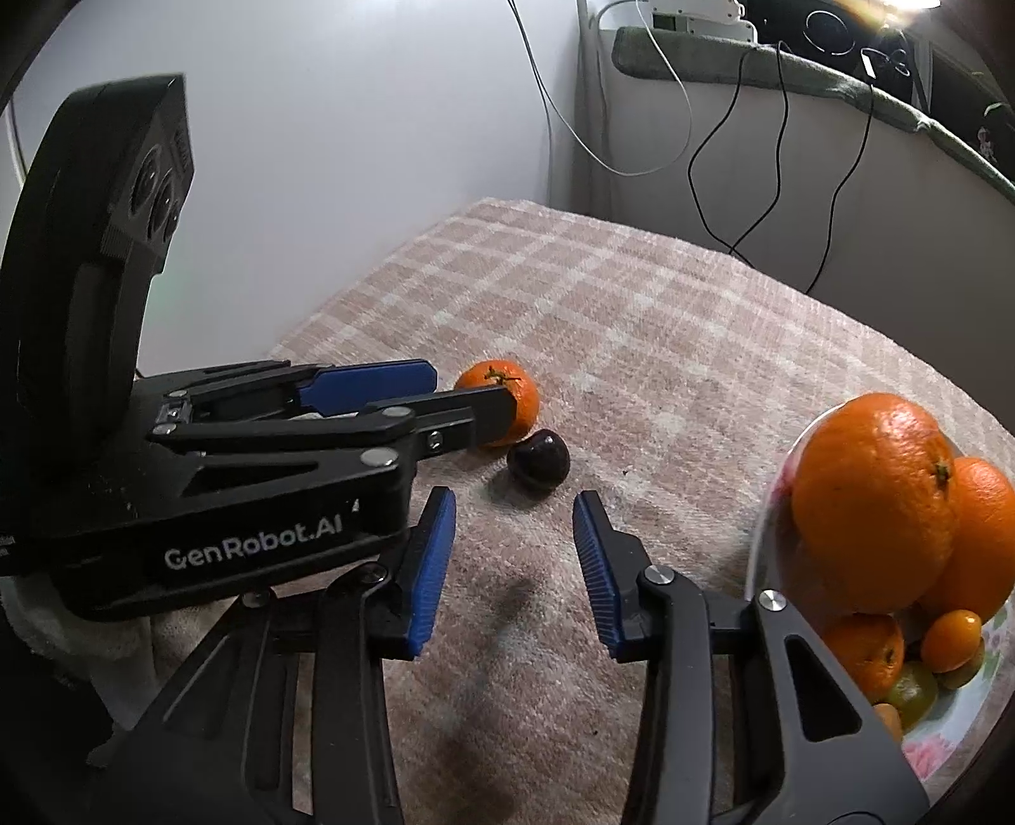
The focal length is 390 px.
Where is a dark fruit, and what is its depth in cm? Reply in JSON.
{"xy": [540, 459], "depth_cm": 15.0}
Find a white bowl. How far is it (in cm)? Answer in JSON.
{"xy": [765, 527], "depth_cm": 10.0}
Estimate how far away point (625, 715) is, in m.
0.093
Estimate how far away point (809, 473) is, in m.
0.090
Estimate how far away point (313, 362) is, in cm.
22.2
